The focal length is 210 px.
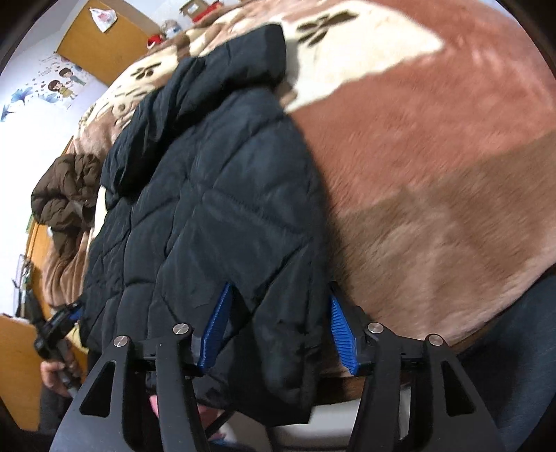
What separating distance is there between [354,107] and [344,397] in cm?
21.2

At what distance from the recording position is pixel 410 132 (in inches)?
4.35

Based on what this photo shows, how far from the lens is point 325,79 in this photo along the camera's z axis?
0.618ft

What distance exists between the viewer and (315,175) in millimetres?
118

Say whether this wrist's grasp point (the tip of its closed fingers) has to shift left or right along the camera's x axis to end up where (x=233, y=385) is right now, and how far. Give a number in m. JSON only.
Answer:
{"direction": "left", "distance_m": 0.024}

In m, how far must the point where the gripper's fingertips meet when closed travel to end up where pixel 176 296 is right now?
0.071

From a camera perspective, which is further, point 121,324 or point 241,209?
point 121,324

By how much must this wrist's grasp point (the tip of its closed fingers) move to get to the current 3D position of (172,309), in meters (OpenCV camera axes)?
(-0.075, 0.017, 0.003)

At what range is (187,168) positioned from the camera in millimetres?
192

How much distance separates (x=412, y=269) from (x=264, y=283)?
0.077 meters

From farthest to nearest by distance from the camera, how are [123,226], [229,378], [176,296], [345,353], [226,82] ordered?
[123,226] → [226,82] → [176,296] → [229,378] → [345,353]

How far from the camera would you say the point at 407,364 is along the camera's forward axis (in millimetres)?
58

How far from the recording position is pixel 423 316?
0.083 m

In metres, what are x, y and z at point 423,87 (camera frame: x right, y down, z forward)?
(0.119, -0.119, 0.112)

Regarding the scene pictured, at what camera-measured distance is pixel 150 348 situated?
2.50 inches

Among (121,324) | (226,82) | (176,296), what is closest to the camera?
(176,296)

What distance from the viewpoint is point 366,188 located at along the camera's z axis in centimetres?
11.7

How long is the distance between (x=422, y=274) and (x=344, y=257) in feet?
0.147

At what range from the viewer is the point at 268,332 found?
0.096m

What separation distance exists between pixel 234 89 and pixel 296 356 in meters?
0.275

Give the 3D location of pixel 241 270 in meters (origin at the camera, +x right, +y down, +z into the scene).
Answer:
(-0.018, 0.020, 0.112)

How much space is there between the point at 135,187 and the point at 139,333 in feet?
0.791

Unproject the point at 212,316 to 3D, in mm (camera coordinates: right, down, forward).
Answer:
(-28, 36, 85)

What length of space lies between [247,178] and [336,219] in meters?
0.059

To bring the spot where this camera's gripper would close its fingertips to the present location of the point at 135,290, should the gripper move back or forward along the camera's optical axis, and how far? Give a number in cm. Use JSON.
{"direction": "forward", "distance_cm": 4.9}

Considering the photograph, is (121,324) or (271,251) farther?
(121,324)
